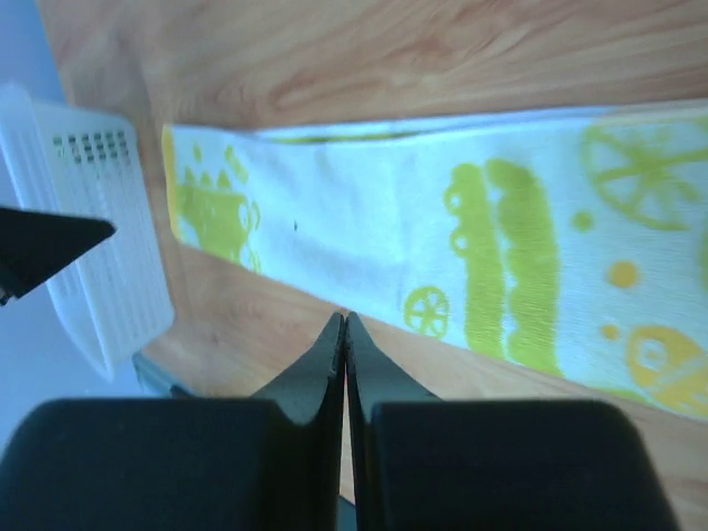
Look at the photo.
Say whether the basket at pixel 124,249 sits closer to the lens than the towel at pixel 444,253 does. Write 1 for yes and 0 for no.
0
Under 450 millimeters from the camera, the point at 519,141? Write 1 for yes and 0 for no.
1
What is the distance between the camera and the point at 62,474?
That's 3.0 centimeters.
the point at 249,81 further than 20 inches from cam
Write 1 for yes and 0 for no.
0
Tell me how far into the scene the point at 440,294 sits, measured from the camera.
Around 25.1 centimeters.
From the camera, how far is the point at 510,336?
The depth is 22.5 centimeters.
